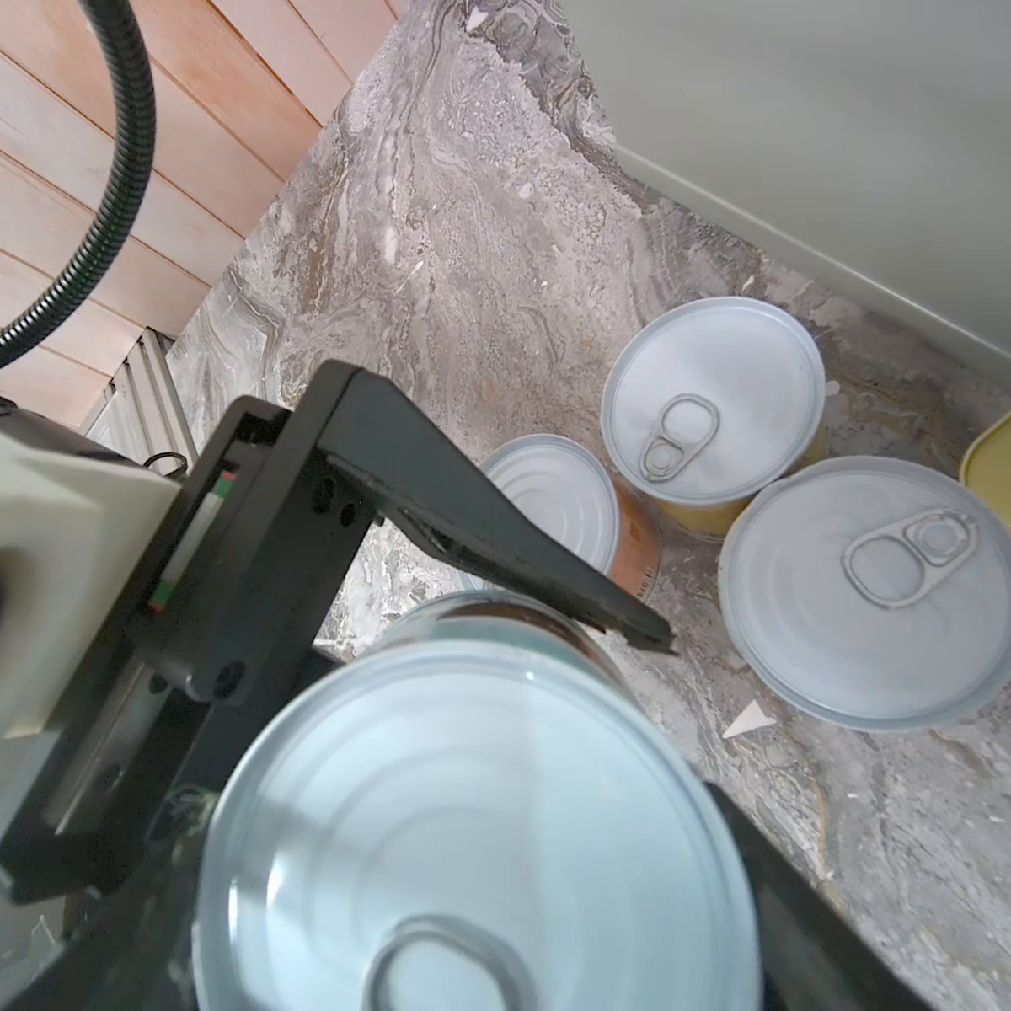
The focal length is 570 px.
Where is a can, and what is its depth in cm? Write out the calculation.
Position in the image: (473, 832)
Edges: (218, 802), (716, 802)
Apparent size = 716 - 218 = 498 px
Real size ≈ 6.7 cm
Distance from the camera = focal length × real size / apparent size = 570 × 6.7 / 498 = 7.7 cm
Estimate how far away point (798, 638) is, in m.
0.17
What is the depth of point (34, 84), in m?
0.46
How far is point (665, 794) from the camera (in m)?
0.07
